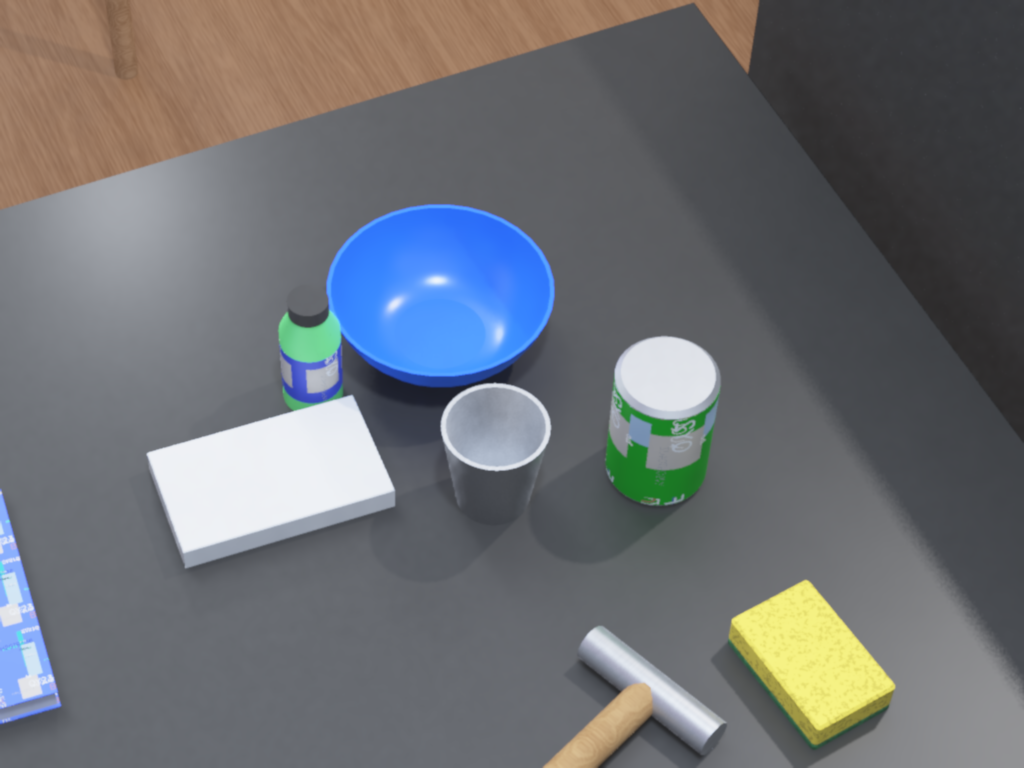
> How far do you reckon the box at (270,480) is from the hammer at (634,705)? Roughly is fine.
approximately 0.3 meters
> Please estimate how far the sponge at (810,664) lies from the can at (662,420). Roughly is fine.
approximately 0.2 meters
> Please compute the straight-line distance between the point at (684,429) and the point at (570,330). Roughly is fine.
approximately 0.2 meters
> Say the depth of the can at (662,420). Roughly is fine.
approximately 1.6 meters
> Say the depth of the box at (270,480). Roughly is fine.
approximately 1.6 meters
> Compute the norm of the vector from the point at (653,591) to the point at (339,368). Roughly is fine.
approximately 0.3 meters
